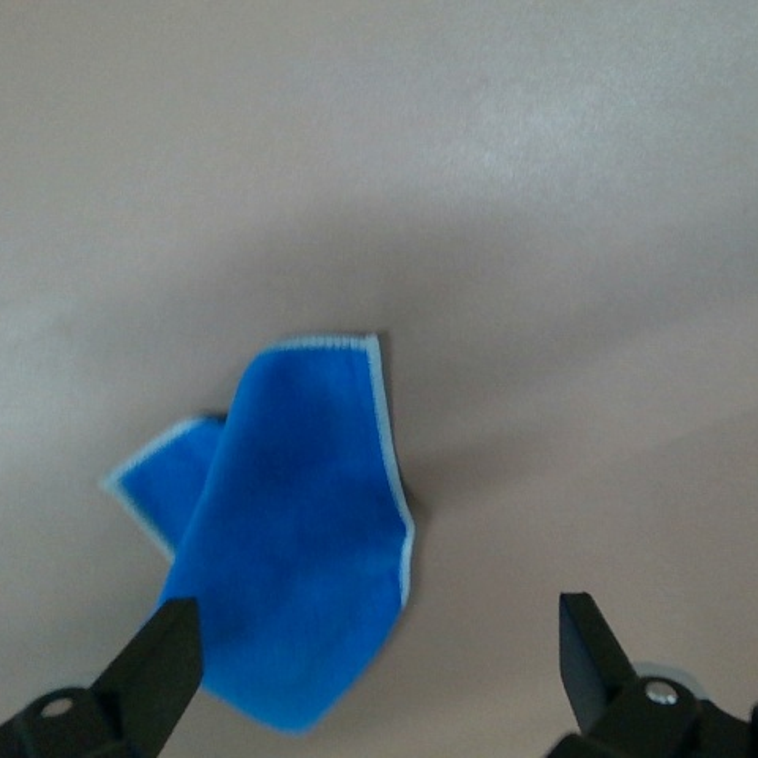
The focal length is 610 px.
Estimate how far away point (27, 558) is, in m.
0.336
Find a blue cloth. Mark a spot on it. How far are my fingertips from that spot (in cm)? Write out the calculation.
Where the fingertips would meet: at (382, 604), depth ≈ 16.4 cm
Blue cloth: at (277, 506), depth ≈ 29.9 cm
Ahead = object depth − fingertip depth = 29.9 − 16.4 = 13.5 cm
Right of the fingertips ≈ -6.0 cm
Down from the fingertips ≈ 0.1 cm
Total distance = √(ahead² + right² + down²) = √(13.5² + (-6.0)² + 0.1²) = 14.8 cm
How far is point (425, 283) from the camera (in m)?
0.286
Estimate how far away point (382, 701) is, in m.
0.353
